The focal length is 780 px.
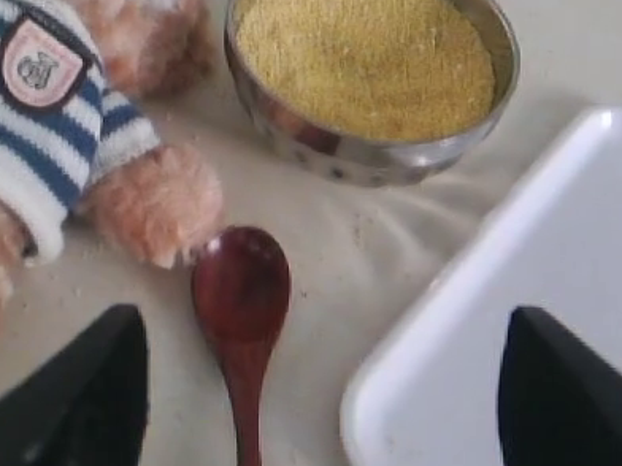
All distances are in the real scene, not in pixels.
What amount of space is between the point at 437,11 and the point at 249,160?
124mm

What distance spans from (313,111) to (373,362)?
0.111 m

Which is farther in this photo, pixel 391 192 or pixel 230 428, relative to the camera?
pixel 391 192

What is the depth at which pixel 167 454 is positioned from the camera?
304 mm

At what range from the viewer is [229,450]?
12.12 inches

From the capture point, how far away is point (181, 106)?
39.8 cm

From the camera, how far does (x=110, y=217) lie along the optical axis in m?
0.321

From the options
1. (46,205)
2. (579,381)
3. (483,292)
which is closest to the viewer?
(579,381)

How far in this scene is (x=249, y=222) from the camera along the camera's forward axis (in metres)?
0.367

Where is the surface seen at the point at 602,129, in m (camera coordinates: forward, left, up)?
(0.429, -0.162, 0.058)

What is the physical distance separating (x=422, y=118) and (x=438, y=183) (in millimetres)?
42

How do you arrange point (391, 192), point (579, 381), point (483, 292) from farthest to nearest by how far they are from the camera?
point (391, 192) > point (483, 292) > point (579, 381)

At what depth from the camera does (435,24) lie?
1.288ft

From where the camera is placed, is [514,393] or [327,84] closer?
[514,393]

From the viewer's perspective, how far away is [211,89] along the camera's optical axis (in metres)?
0.408

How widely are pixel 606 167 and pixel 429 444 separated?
19.0cm

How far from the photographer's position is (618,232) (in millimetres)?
393

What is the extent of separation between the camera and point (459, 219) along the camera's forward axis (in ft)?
1.262

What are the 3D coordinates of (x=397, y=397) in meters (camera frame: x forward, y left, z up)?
(0.328, -0.035, -0.067)

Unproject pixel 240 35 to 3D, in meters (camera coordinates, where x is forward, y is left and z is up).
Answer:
(0.365, 0.034, 0.094)

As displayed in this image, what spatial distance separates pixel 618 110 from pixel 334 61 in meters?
0.170

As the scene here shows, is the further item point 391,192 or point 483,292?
point 391,192

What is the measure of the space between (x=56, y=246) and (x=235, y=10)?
134 millimetres
